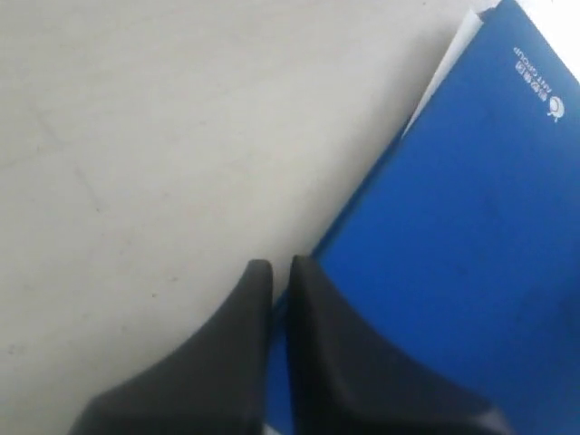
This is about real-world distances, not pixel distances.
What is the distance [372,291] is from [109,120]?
3.68 inches

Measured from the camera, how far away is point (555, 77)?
0.629 ft

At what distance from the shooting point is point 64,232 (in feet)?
0.375

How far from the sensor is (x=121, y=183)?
12.2 cm

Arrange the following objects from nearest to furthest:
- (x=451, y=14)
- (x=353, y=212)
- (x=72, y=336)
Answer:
(x=72, y=336) < (x=353, y=212) < (x=451, y=14)

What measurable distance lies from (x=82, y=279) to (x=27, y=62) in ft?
0.187

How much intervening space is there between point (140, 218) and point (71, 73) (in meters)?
0.042

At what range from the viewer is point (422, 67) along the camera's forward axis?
17.6 centimetres

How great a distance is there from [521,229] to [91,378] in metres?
0.156

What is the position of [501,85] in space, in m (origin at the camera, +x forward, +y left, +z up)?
(0.177, -0.084, 0.044)

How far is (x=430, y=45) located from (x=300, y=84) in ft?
0.210

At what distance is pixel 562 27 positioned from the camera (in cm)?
22.1

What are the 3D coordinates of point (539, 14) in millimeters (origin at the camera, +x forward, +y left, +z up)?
(214, -120, 87)

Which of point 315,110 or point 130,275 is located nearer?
point 130,275

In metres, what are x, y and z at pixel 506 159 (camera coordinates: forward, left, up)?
(0.174, -0.084, 0.014)

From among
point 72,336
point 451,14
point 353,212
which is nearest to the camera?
point 72,336

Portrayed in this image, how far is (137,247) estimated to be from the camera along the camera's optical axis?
0.399 ft

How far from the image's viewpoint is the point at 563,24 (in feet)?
0.727

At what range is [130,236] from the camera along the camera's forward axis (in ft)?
0.398

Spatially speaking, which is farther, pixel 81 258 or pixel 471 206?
pixel 471 206

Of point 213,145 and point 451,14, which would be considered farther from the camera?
point 451,14

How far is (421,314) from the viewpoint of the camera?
15.0cm

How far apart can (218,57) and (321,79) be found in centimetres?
3.7
